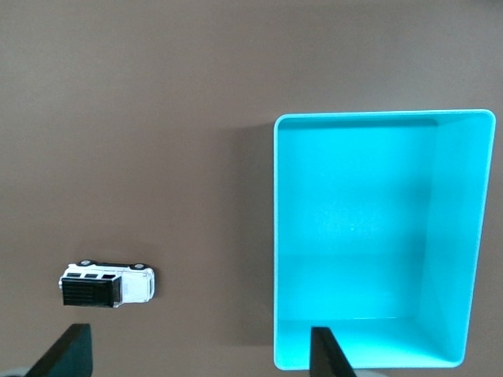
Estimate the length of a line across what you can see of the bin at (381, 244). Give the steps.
True size ≈ 25.3 cm
Edge pixels: (274, 240), (480, 240)
Size in the image = 480 − 274 = 206 px
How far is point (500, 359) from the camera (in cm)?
57.5
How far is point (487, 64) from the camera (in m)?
0.479
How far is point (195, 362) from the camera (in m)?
0.589
